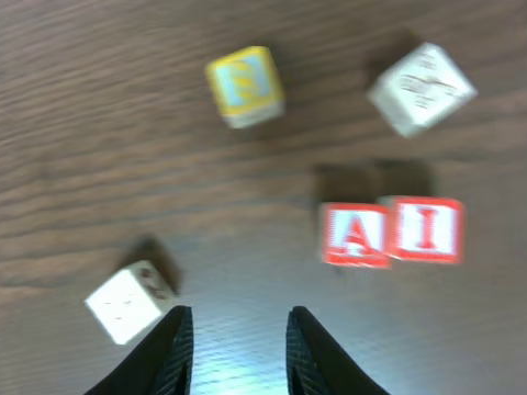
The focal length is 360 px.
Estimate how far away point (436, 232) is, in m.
0.167
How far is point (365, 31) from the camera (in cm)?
20.4
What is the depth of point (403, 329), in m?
0.196
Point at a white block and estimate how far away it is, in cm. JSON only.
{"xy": [132, 300], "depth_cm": 18.6}
